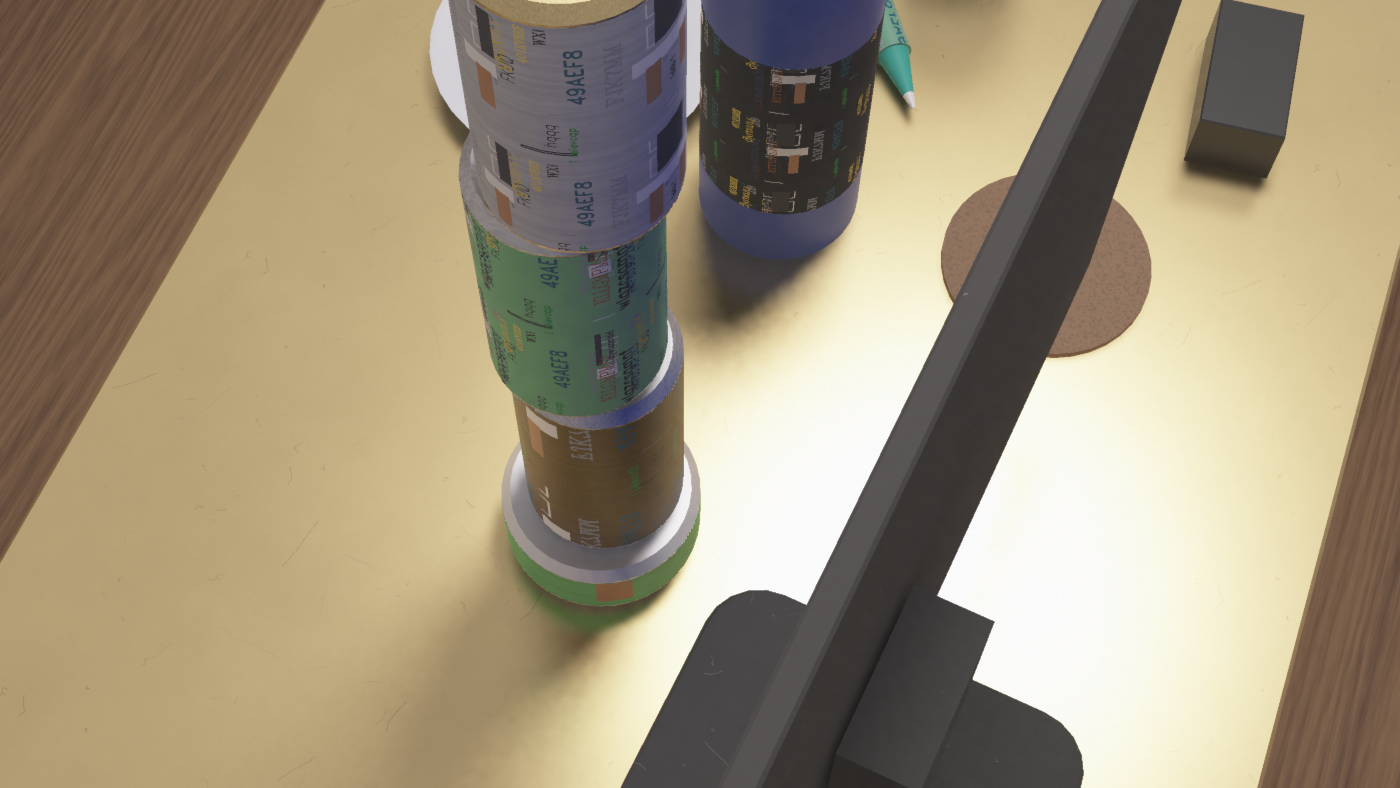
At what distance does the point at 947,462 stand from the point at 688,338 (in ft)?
1.361

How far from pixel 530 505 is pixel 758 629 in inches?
4.32

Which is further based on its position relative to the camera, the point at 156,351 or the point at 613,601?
the point at 156,351

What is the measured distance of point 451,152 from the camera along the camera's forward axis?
97.9 centimetres

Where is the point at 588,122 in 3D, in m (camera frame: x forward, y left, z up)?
(0.564, 0.031, 0.075)

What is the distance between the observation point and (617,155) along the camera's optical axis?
58.2 centimetres

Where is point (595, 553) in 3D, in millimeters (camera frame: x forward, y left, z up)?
(848, 44, -66)

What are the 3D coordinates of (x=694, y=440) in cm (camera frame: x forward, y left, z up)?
(91.1, 0.2, -2.1)

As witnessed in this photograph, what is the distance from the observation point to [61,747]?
84.5cm

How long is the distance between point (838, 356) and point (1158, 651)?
0.636ft

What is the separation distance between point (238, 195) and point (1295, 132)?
20.08 inches

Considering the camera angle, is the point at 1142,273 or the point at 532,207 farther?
the point at 1142,273

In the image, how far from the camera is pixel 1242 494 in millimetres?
901

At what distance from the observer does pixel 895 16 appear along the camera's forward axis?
0.998m

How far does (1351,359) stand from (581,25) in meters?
0.529

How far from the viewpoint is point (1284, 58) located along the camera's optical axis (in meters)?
0.965

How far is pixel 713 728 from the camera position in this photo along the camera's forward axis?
841 millimetres

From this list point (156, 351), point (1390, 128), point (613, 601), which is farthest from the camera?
point (1390, 128)

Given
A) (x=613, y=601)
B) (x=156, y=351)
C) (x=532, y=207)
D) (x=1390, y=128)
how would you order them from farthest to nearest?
(x=1390, y=128) > (x=156, y=351) > (x=613, y=601) > (x=532, y=207)

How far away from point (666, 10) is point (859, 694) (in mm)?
198

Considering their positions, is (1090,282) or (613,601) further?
(1090,282)

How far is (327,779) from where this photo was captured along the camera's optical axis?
2.755ft

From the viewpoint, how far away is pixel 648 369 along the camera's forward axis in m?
0.731
